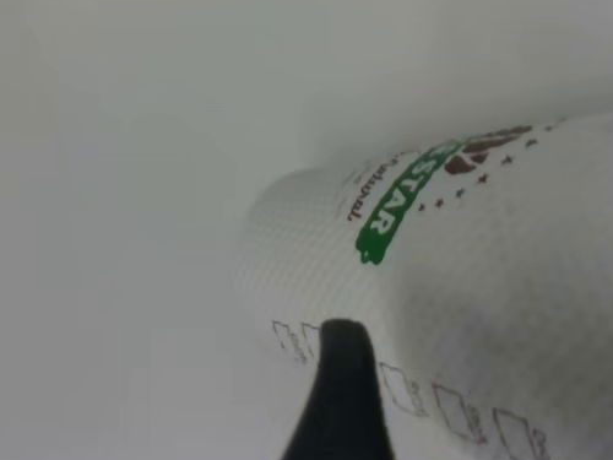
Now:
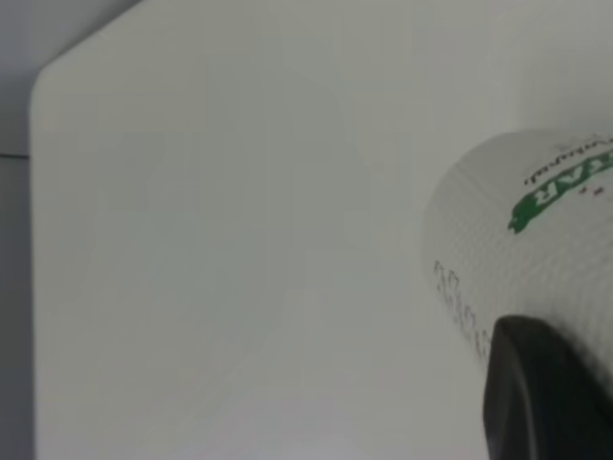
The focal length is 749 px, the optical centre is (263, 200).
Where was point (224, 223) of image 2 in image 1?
[45, 233]
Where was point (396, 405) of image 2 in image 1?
[231, 389]
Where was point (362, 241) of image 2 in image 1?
[173, 222]
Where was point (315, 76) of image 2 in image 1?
[102, 56]
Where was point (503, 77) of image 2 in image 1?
[269, 20]
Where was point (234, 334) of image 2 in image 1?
[72, 349]
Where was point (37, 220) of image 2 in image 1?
out of view
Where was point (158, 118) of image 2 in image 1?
out of view
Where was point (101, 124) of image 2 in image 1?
out of view
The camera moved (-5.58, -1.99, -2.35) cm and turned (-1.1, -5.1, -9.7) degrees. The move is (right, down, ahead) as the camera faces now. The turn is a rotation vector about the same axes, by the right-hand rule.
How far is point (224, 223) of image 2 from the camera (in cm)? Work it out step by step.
In image 1: (45, 233)
Lens distortion: small
Corrected for the turn = (45, 233) rotated by (1.1, 5.1, 9.7) degrees = (114, 187)
Disparity in x = 114 − 224 = -110 px
Pixels from centre = 114 − 263 = -149 px
Depth = (focal length × move right − pixels from centre × move ahead) ÷ disparity = (749 × (-5.58) − (-149) × (-2.35)) ÷ (-110) = (-4179.42 − 350.15) ÷ (-110) = -4529.57 ÷ (-110) = 41.2 cm
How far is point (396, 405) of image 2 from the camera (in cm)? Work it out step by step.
In image 1: (231, 389)
Lens distortion: small
Corrected for the turn = (231, 389) rotated by (1.1, 5.1, 9.7) degrees = (267, 371)
Disparity in x = 267 − 396 = -129 px
Pixels from centre = 267 − 263 = 4 px
Depth = (focal length × move right − pixels from centre × move ahead) ÷ disparity = (749 × (-5.58) − 4 × (-2.35)) ÷ (-129) = (-4179.42 − (-9.4)) ÷ (-129) = -4170.02 ÷ (-129) = 32.3 cm
